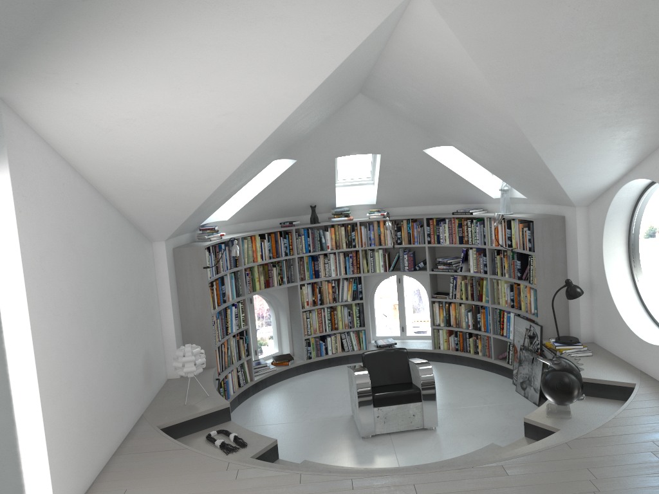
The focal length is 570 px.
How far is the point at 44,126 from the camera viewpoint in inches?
141

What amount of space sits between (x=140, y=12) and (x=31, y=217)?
5.07 feet

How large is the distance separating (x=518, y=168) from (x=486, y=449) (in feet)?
8.73

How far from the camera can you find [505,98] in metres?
3.73

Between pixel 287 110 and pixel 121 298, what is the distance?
2384mm

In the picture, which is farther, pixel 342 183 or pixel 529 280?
pixel 342 183

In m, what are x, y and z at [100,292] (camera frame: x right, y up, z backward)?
(-1.79, -0.49, -4.44)

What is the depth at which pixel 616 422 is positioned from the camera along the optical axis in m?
4.29

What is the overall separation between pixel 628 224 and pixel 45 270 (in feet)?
17.2

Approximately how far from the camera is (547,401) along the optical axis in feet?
17.0

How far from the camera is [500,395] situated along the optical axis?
6.66 metres

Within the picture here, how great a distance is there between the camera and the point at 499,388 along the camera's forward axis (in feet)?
22.5

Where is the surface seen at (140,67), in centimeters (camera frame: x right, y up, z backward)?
(-102, 88, -309)

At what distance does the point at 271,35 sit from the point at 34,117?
1626 millimetres

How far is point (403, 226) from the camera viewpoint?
26.2ft

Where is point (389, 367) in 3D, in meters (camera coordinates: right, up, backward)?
(0.67, -1.52, -6.31)

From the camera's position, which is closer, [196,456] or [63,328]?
[63,328]

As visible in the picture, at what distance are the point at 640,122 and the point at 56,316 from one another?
4.33 meters

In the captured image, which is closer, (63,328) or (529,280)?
(63,328)

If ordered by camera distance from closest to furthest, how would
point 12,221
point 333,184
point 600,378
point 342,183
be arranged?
point 12,221 → point 600,378 → point 333,184 → point 342,183

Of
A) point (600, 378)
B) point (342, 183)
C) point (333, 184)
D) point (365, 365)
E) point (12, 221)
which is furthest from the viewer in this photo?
point (342, 183)

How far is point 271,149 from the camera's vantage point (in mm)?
4985

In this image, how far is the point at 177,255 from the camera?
6237 millimetres
